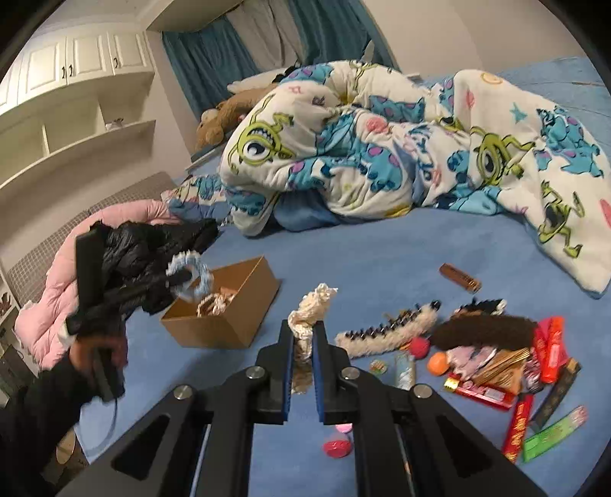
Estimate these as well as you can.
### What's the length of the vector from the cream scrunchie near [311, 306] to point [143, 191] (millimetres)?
1842 millimetres

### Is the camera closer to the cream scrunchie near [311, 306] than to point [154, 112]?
yes

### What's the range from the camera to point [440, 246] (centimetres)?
38.4 centimetres

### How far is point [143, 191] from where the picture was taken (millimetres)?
1415 millimetres

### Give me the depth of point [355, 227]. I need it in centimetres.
61.5 centimetres

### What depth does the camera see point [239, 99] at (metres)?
1.096 metres

